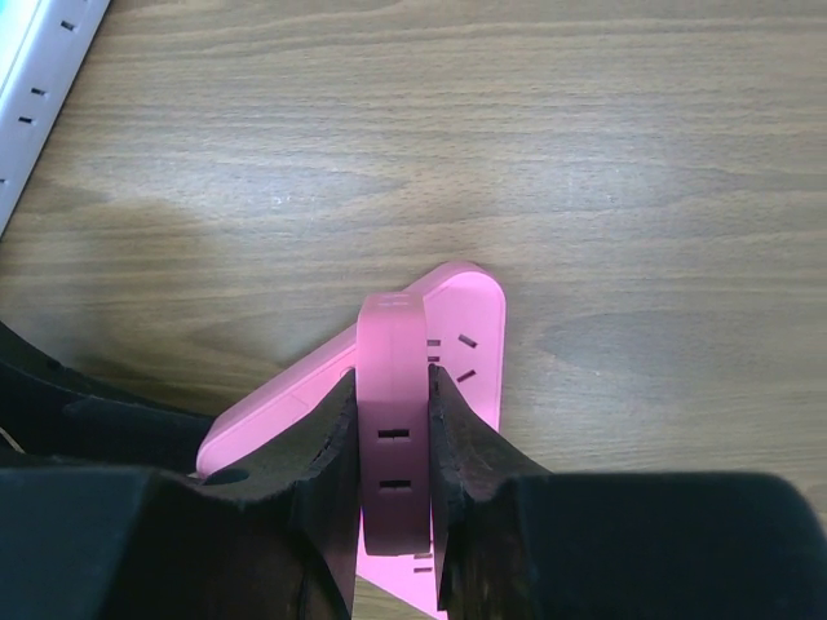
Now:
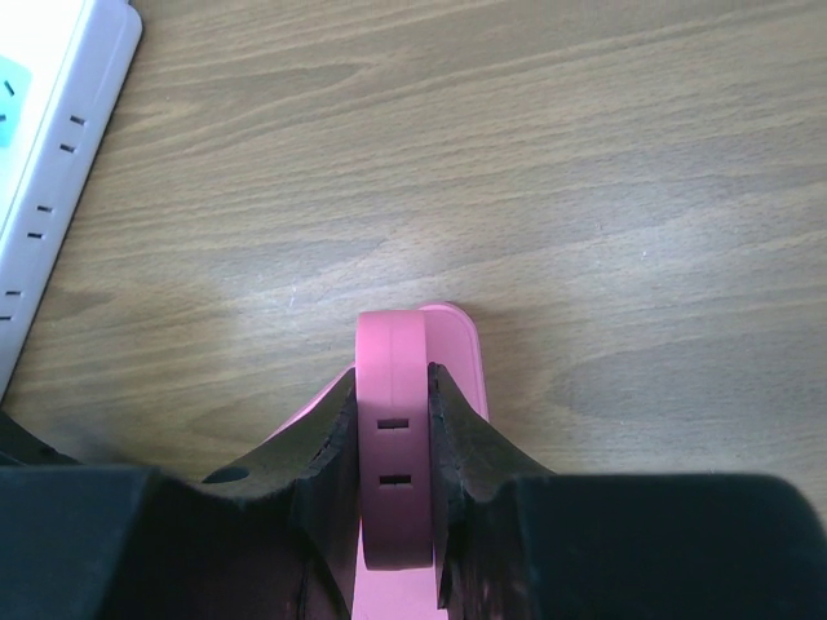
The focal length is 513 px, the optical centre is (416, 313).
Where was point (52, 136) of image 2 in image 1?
[54, 10]
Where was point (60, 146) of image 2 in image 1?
[61, 23]
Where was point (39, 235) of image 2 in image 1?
[29, 120]
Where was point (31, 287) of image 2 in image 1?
[16, 175]
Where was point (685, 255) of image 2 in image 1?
[677, 236]
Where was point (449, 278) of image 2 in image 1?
[466, 227]
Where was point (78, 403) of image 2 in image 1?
[66, 302]
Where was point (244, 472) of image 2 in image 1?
on the gripper
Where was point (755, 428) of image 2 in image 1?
[701, 387]
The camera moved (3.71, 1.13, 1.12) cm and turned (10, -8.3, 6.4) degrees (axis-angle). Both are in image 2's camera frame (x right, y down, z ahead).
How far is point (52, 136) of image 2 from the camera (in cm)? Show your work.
Same point in image 1: (54, 10)
Lens distortion: small
Corrected for the turn = (54, 10) rotated by (-10, 8.3, -6.4) degrees = (155, 170)
Shift in x = 155 - 52 = 103 px
Pixels from centre = 155 - 416 = -261 px
Depth = (focal length · move right - pixels from centre · move ahead) / shift = (513 · 3.71 - (-261) · 1.12) / 103 = (1903.23 - (-292.32)) / 103 = 2195.55 / 103 = 21.3 cm
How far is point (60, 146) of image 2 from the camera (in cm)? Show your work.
Same point in image 1: (61, 23)
Lens distortion: small
Corrected for the turn = (61, 23) rotated by (-10, 8.3, -6.4) degrees = (160, 180)
Shift in x = 160 - 60 = 100 px
Pixels from centre = 160 - 416 = -256 px
Depth = (focal length · move right - pixels from centre · move ahead) / shift = (513 · 3.71 - (-256) · 1.12) / 100 = (1903.23 - (-286.72)) / 100 = 2189.95 / 100 = 21.9 cm
